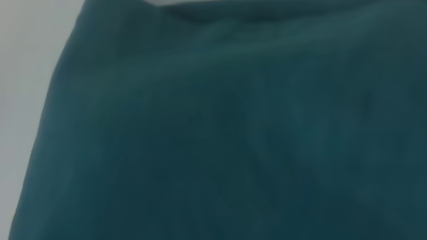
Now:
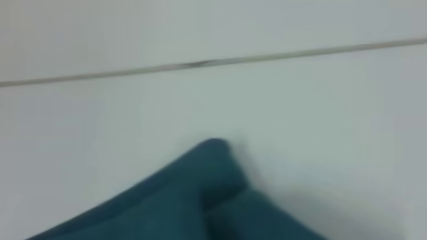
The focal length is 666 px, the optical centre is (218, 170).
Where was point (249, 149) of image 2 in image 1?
out of view
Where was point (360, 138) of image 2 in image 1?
out of view
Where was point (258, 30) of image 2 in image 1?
out of view
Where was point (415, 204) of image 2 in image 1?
out of view
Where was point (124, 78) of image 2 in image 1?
out of view
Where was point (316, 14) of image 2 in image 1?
out of view
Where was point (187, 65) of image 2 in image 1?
out of view
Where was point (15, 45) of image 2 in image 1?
out of view
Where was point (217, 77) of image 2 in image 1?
out of view
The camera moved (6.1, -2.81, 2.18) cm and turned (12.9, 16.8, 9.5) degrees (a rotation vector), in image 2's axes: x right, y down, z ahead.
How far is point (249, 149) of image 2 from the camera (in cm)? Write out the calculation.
Match in image 1: out of view, so can't triangulate
Estimated depth ≈ 29.9 cm
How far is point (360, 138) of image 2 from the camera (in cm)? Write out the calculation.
Match in image 1: out of view, so can't triangulate
Estimated depth ≈ 28.8 cm
